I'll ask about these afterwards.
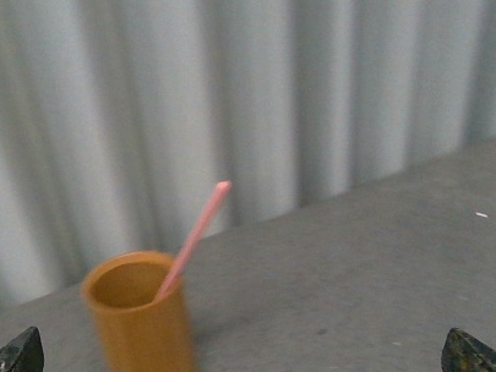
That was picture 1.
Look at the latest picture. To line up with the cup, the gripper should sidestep left.
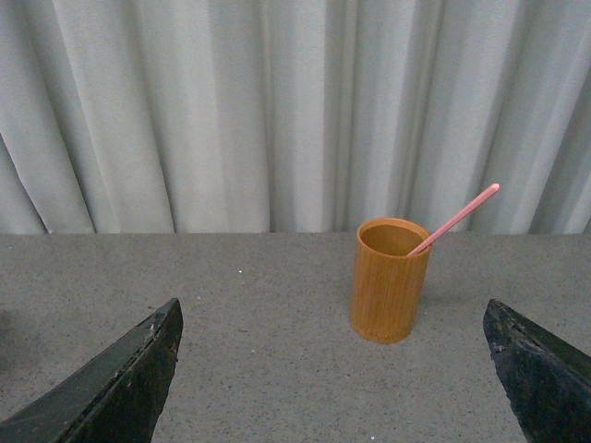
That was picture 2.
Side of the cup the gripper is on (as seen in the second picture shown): left
